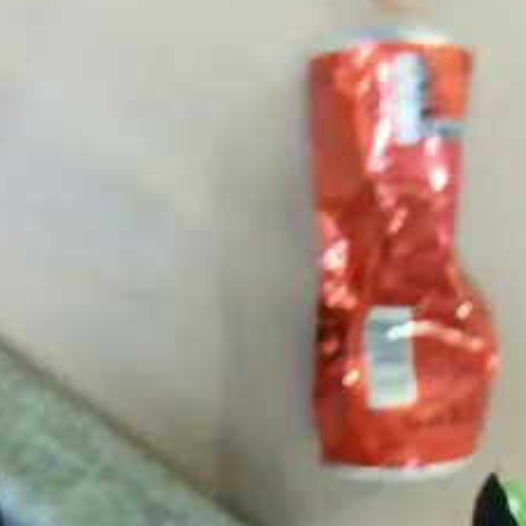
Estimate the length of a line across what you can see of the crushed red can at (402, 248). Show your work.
Actual size ≈ 12.5 cm
Endpoints: (398, 31), (408, 475)
Size in pixels = √((408 − 398)² + (475 − 31)²) = 444 px
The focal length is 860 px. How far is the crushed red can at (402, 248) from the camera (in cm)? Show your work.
Depth = focal length × actual size ÷ size in pixels = 860 × 12.5 ÷ 444 = 24.2 cm
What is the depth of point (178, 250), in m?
0.279
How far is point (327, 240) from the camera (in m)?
0.252
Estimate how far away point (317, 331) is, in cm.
25.8
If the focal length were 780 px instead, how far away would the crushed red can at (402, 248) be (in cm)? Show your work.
Depth = focal length × actual size ÷ size in pixels = 780 × 12.5 ÷ 444 = 22.0 cm
